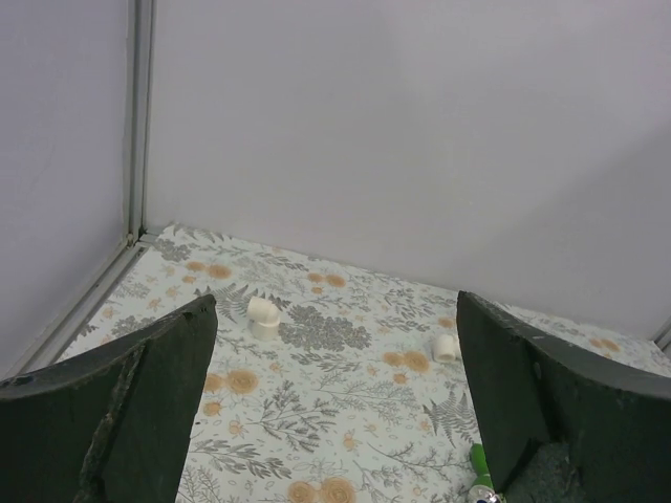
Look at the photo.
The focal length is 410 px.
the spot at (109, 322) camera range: 55 centimetres
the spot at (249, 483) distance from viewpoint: 43 centimetres
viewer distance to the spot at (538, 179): 76 centimetres
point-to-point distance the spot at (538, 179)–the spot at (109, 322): 75 centimetres
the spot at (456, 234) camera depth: 82 centimetres
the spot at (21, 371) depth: 47 centimetres
